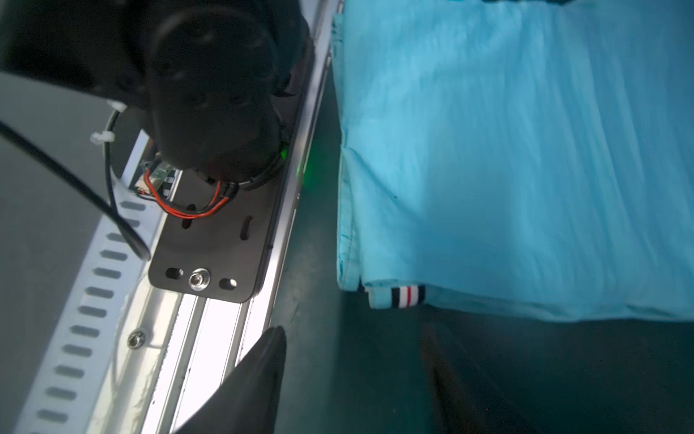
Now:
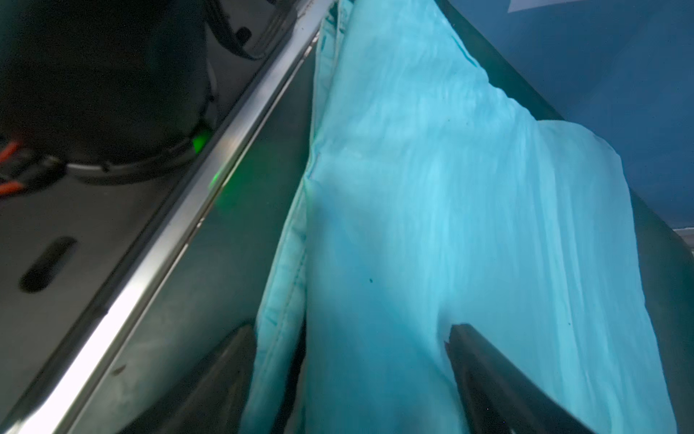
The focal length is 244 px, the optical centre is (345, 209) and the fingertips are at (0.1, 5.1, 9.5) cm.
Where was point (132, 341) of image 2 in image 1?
[286, 257]
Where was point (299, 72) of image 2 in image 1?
[327, 78]
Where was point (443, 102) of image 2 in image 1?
[432, 51]
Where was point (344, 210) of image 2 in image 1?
[369, 159]
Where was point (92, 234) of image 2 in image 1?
[256, 212]
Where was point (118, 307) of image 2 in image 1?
[276, 243]
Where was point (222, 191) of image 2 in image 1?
[304, 175]
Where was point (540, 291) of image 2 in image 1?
[574, 171]
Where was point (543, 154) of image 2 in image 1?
[573, 39]
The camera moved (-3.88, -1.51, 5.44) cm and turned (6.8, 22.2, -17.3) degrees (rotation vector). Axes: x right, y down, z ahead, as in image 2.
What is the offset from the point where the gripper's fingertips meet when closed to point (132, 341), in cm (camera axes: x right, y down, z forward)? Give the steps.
In image 1: (286, 257)
Lens distortion: small
Corrected for the turn = (286, 257) rotated by (-6.8, -22.2, 17.3) degrees = (146, 260)
Parallax in y = 260 − 341 = -81 px
Pixels from centre = 260 − 209 = 51 px
Depth = (focal length × move down − pixels from centre × move ahead) / parallax = (244 × (-1.51) − 51 × 5.44) / (-81) = (-368.44 − 277.44) / (-81) = -645.88 / (-81) = 8.0 cm
Right of the camera ≈ -7.0 cm
Down from the camera ≈ 4.0 cm
Offset = (right, down, depth) − fingertips = (-7.0, 4.0, 8.0) − (0.1, 5.1, 9.5) = (-7.1, -1.1, -1.5) cm
Between the fingers? no
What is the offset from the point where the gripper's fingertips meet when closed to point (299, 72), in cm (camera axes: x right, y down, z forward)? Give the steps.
In image 1: (327, 78)
Lens distortion: small, but non-square pixels can throw off triangulation
Estimated depth ≈ 13.6 cm
Right of the camera ≈ -2.6 cm
Down from the camera ≈ -7.1 cm
Offset = (right, down, depth) − fingertips = (-2.6, -7.1, 13.6) − (0.1, 5.1, 9.5) = (-2.7, -12.2, 4.1) cm
Between the fingers? no
